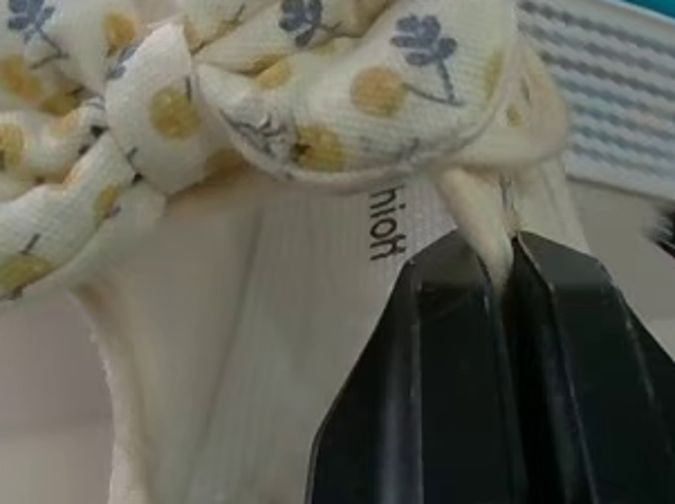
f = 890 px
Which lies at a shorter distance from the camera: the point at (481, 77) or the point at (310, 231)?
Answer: point at (481, 77)
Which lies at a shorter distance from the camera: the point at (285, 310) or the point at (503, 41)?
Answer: point at (503, 41)
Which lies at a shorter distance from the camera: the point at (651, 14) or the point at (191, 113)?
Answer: point at (191, 113)
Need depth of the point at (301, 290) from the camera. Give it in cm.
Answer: 13.4
